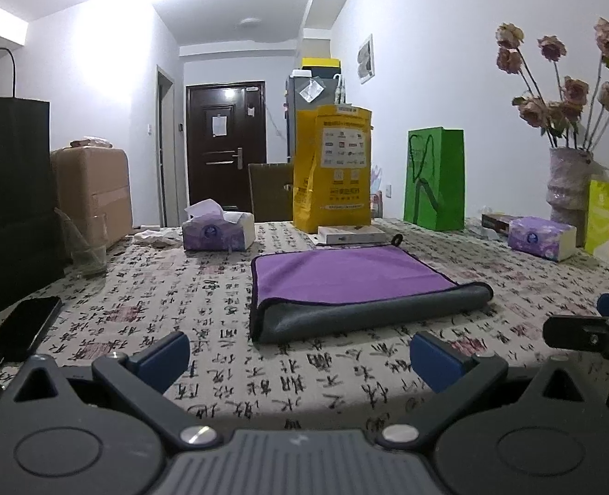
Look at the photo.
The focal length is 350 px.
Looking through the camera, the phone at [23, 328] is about 31.0 cm away.
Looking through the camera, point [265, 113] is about 480.0 cm away.
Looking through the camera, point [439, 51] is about 140.2 cm away.
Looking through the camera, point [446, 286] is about 46.2 cm away.
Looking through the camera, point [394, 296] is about 44.4 cm away.
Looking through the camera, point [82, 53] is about 239.9 cm away.
